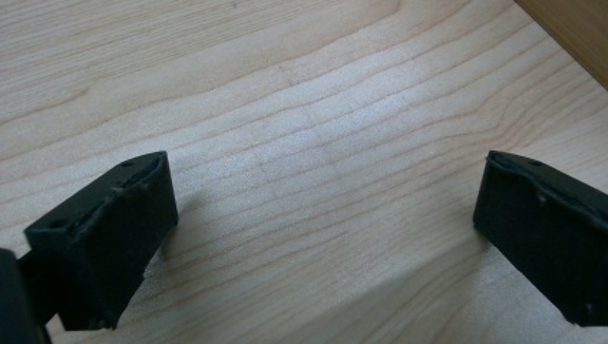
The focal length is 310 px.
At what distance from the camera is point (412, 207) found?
0.315 ft

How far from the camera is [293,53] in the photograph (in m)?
0.12

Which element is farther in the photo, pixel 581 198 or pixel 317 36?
pixel 317 36

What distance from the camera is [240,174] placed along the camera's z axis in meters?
0.10

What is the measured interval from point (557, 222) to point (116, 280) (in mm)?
89

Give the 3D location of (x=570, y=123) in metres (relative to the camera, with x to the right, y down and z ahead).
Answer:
(0.093, -0.017, 0.108)

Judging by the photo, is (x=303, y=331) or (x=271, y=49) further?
(x=271, y=49)

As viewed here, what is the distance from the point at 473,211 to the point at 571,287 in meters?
0.04

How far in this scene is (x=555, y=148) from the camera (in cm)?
10.4

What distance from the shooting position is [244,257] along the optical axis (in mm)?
90

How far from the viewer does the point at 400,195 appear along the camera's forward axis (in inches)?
3.83

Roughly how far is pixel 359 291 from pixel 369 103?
6.3 cm

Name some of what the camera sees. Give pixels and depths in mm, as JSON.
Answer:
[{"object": "box", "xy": [574, 29], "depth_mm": 116}]

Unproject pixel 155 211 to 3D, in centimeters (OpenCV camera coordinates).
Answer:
(-3.6, 0.9, 7.4)

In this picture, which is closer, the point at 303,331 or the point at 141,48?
the point at 303,331

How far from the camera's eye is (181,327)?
0.08 meters

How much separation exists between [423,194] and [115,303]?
3.36 inches

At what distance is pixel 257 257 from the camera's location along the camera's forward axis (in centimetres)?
9.0
